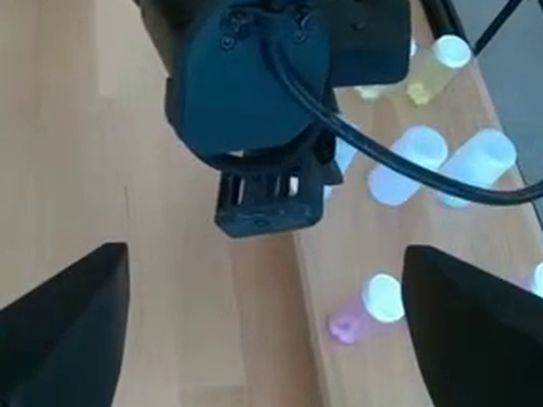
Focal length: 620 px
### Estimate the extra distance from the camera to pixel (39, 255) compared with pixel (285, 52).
About 8.0 inches.

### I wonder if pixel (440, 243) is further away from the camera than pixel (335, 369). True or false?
True.

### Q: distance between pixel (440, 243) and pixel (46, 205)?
About 11.3 inches.

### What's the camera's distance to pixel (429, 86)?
About 19.9 inches.

